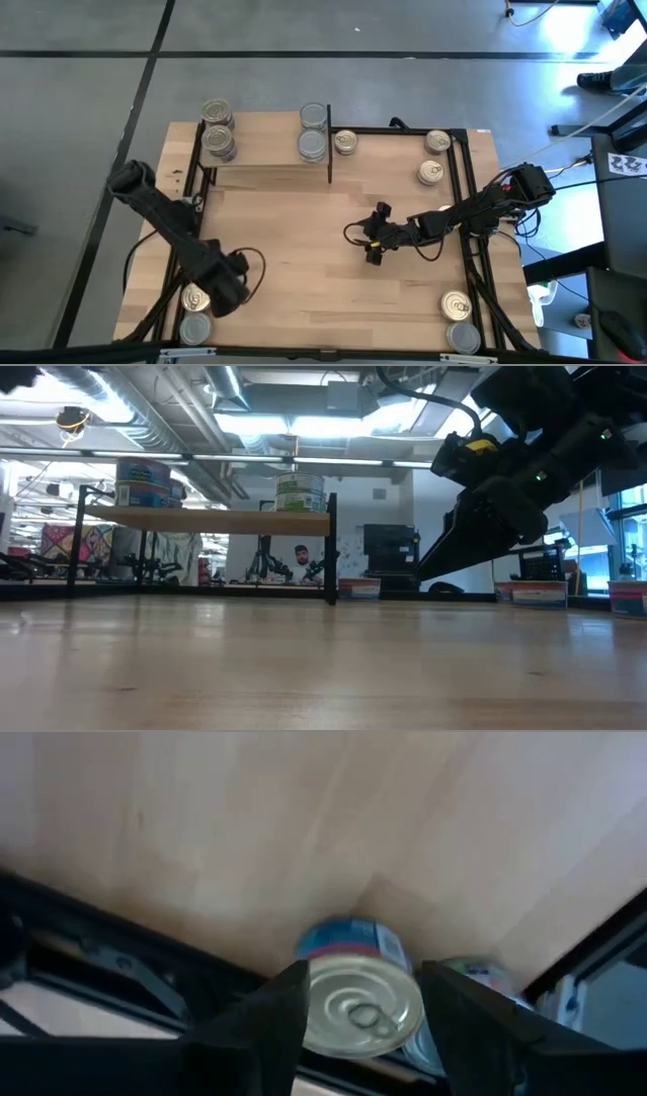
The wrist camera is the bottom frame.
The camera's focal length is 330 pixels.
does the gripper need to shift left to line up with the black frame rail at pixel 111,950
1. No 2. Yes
2
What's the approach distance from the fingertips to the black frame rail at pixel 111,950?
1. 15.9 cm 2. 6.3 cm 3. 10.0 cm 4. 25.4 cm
3
